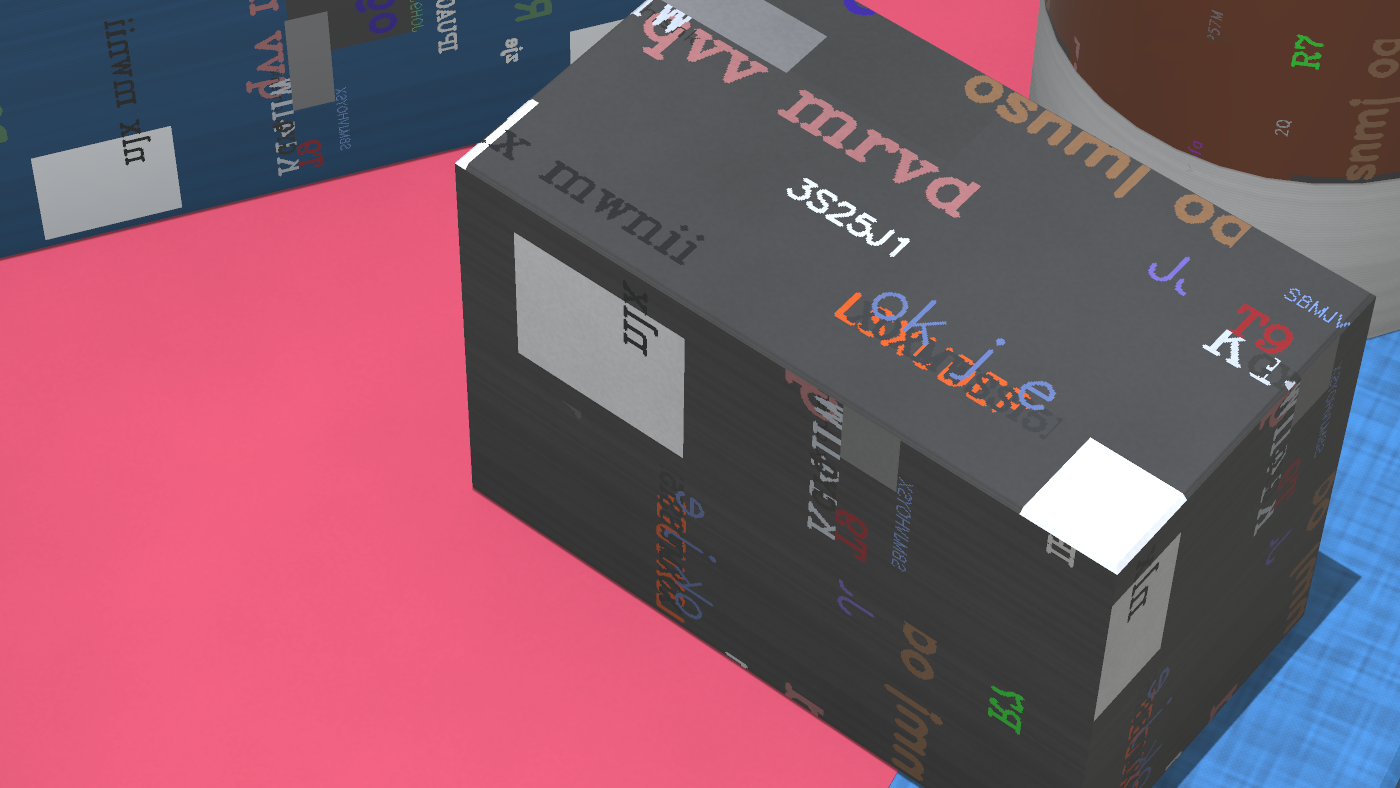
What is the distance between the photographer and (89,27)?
2.018ft

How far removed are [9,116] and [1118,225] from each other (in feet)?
0.623

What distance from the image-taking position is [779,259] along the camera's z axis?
546mm

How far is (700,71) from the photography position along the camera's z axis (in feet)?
1.869

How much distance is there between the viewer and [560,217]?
55.1cm

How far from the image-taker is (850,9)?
0.579 meters

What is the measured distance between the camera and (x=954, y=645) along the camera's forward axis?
0.550m

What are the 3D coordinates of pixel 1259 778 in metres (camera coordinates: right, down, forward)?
(0.086, 0.059, 0.585)

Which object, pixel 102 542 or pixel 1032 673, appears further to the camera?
pixel 102 542

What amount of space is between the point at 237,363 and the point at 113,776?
0.084m

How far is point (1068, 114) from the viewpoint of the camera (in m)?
0.634

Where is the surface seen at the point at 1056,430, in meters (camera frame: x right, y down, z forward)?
(0.049, 0.005, 0.526)

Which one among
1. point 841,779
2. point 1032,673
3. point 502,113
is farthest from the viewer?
point 502,113

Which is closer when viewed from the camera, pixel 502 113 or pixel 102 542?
pixel 102 542

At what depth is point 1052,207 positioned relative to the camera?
21.77 inches

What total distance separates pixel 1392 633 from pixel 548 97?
16.0cm

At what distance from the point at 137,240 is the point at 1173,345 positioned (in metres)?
0.201

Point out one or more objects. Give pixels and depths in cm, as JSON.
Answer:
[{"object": "box", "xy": [901, 388], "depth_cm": 53.1}]
